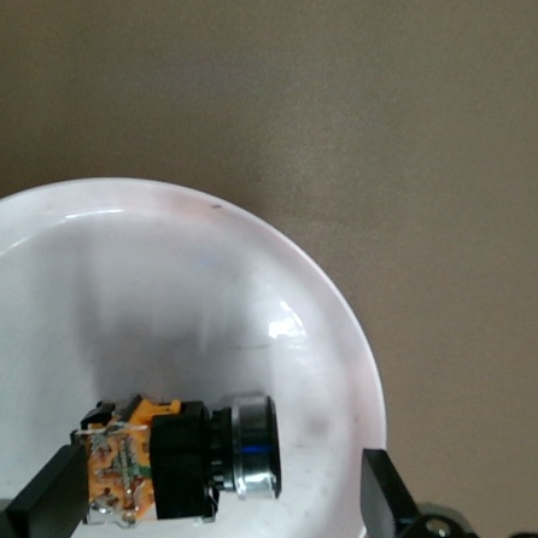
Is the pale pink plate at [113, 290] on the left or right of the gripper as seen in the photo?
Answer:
Left.
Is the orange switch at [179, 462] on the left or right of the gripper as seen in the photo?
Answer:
Left.
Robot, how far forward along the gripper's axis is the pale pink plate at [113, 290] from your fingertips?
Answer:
Roughly 0.5 in.
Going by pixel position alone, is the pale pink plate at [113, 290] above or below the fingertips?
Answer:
Above.
